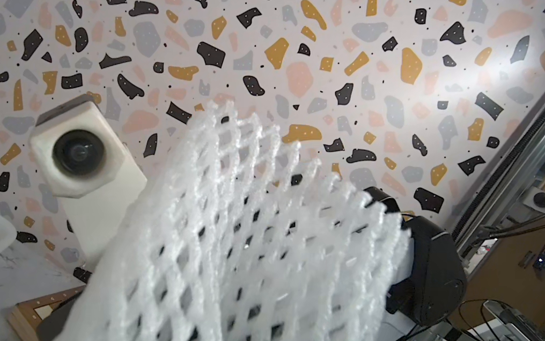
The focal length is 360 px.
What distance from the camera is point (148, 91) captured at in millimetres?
682

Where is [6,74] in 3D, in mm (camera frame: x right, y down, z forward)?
(-519, -174, 634)

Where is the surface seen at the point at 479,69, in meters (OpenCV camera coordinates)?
(0.378, -0.177, 0.750)

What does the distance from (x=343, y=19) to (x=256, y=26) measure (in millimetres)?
166

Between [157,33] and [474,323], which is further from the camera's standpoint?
[474,323]

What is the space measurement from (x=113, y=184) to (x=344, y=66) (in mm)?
630

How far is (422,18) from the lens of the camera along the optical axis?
0.735m

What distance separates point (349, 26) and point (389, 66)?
0.104 meters

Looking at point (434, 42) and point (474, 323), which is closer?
point (434, 42)

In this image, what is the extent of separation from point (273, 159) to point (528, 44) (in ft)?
2.643

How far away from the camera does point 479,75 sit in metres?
0.750

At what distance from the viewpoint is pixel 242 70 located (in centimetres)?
70.4

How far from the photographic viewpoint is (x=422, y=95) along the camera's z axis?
0.747 metres

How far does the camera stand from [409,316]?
0.392 metres

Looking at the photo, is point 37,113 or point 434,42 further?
point 434,42

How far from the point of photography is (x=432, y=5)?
2.411 feet

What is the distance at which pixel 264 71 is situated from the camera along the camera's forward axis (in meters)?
0.710

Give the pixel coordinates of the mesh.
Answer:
(238, 258)
